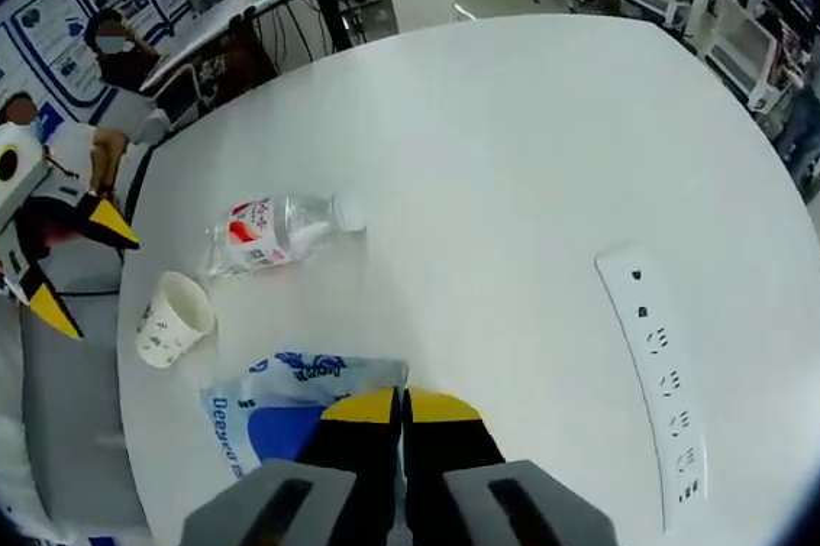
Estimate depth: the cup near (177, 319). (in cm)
21.0 cm, roughly.
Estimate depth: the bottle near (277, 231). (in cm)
22.9 cm, roughly.
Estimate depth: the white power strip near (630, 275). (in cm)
20.5 cm, roughly.
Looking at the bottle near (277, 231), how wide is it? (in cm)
Something like 5.4 cm.
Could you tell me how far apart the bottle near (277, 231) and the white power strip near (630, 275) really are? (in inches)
It comes to 11.8 in.
